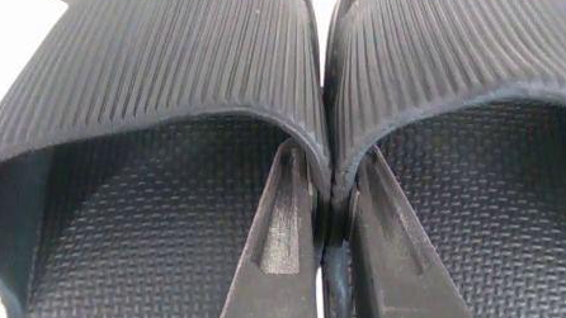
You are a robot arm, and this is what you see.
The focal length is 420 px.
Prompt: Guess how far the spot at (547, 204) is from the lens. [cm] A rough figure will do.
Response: 14

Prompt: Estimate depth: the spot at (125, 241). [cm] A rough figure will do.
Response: 14

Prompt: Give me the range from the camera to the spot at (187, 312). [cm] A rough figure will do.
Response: 13

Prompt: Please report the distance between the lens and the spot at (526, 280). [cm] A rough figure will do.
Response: 13

